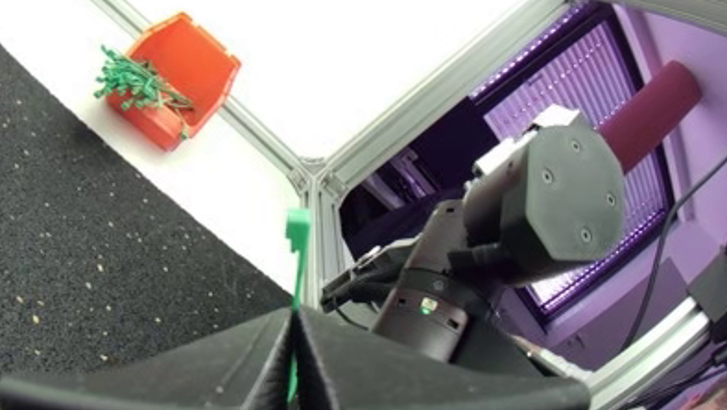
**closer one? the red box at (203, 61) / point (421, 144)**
The red box at (203, 61) is closer to the camera.

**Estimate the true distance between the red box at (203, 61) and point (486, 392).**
About 70.9 cm.

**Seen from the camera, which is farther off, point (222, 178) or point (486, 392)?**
Point (222, 178) sits farther back.

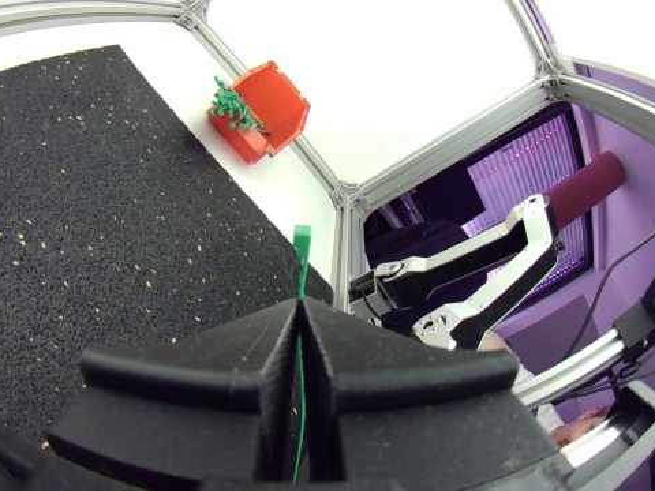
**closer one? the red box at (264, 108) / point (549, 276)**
The red box at (264, 108) is closer to the camera.

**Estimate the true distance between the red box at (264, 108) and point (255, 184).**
About 23.2 cm.

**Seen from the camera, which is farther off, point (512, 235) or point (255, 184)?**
Point (255, 184) sits farther back.

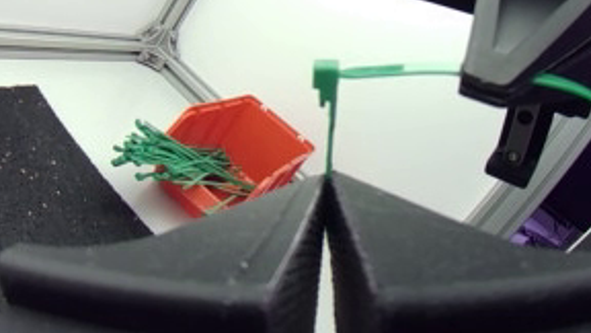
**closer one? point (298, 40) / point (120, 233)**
Point (120, 233) is closer to the camera.

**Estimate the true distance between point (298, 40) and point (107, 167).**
About 42.3 cm.

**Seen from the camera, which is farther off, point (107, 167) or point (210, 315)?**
Point (107, 167) sits farther back.

